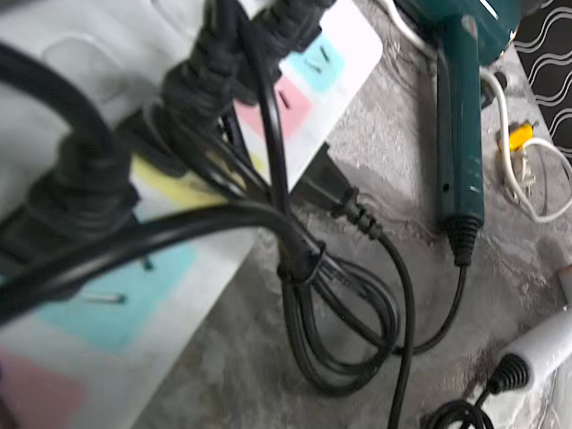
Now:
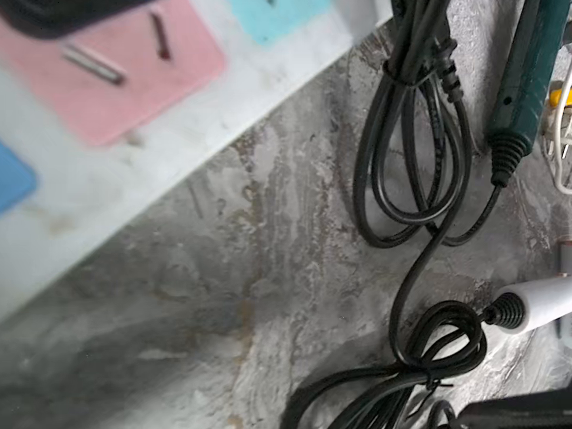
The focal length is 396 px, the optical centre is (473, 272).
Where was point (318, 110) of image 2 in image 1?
[255, 288]
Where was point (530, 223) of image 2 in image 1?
[516, 271]
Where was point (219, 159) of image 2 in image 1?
[170, 384]
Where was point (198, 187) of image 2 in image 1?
[155, 418]
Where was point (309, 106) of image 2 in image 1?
[244, 291]
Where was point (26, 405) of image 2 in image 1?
out of view
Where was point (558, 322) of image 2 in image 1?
out of view
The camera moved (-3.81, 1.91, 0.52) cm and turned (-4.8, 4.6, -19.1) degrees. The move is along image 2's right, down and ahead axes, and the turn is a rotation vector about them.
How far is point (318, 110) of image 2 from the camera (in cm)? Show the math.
Same point in image 1: (255, 288)
Lens distortion: small, but non-square pixels can throw off triangulation
Estimated depth ≈ 14.6 cm
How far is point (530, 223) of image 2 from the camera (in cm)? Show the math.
Same point in image 1: (516, 271)
Lens distortion: small
Without the rotation = (516, 271) rotated by (4.8, -4.6, 19.1) degrees = (488, 247)
Parallax in x = 488 − 530 = -42 px
Pixels from centre = 488 − 473 = 15 px
Depth = (focal length × move right − pixels from centre × move ahead) / parallax = (396 × (-3.81) − 15 × 0.52) / (-42) = (-1508.76 − 7.8) / (-42) = -1516.56 / (-42) = 36.1 cm
